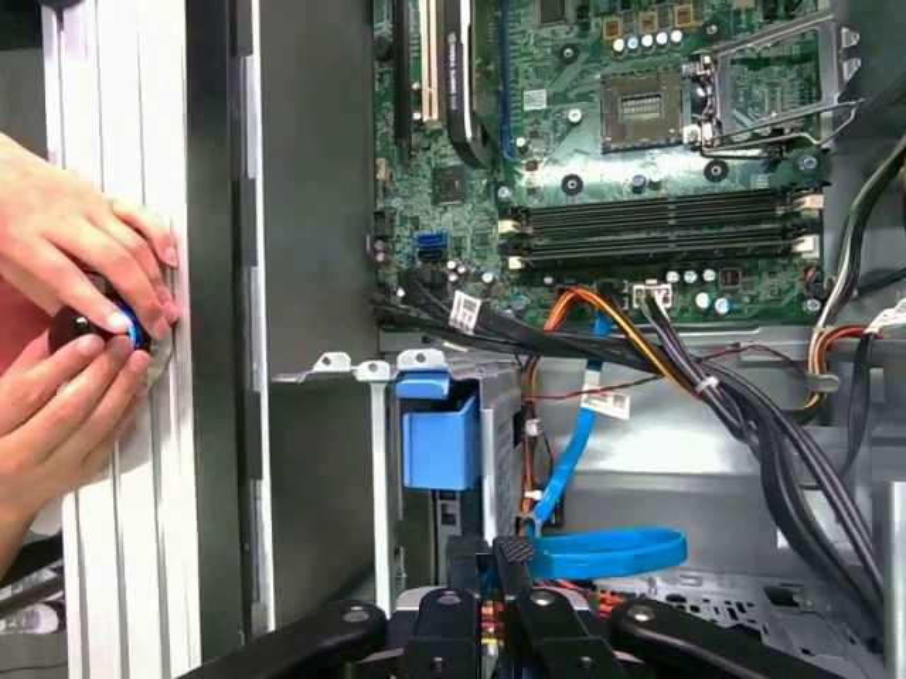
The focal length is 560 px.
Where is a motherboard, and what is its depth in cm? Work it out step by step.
Location: (548, 161)
Edges: (375, 162), (827, 162)
Size in pixels = 827 − 375 = 452 px
Real size ≈ 24.6 cm
Distance = focal length × real size ÷ size in pixels = 560 × 24.6 ÷ 452 = 30.5 cm
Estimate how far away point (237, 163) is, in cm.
20.0
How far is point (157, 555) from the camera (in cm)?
42.5
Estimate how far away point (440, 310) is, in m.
0.272
